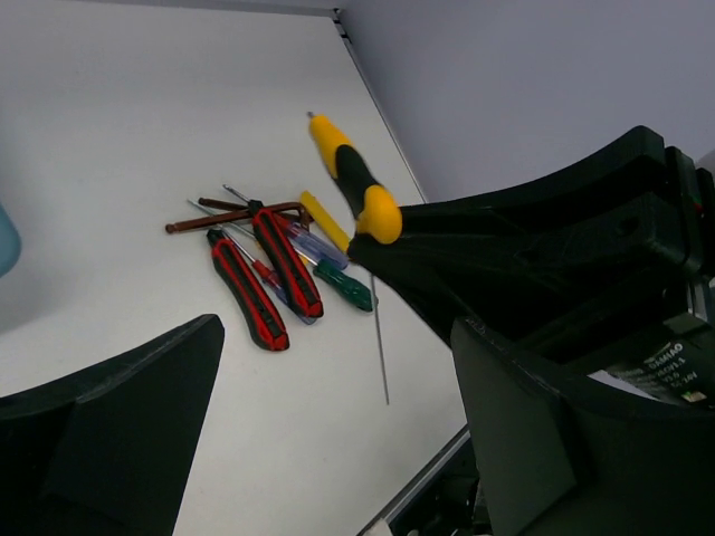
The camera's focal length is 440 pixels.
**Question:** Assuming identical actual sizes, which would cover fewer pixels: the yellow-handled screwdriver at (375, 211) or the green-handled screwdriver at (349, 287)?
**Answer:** the green-handled screwdriver

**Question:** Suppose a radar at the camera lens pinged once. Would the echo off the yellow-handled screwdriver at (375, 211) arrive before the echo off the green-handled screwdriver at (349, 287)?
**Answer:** yes

